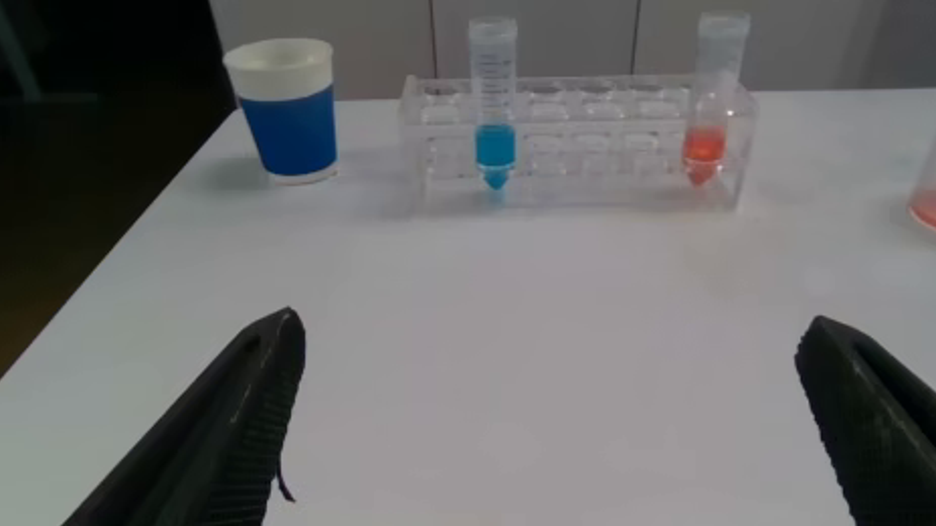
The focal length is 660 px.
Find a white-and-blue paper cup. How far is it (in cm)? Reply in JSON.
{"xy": [279, 67], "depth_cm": 44.9}
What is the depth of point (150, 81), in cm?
308.8
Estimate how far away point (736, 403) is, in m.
0.318
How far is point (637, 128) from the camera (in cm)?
44.1
